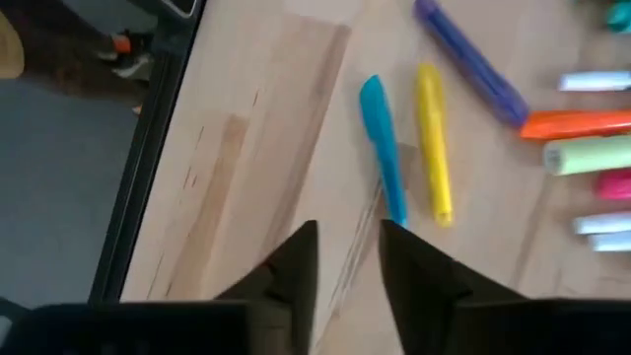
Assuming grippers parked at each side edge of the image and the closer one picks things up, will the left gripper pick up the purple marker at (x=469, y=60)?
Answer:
No
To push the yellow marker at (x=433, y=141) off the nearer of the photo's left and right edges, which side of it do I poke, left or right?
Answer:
Left
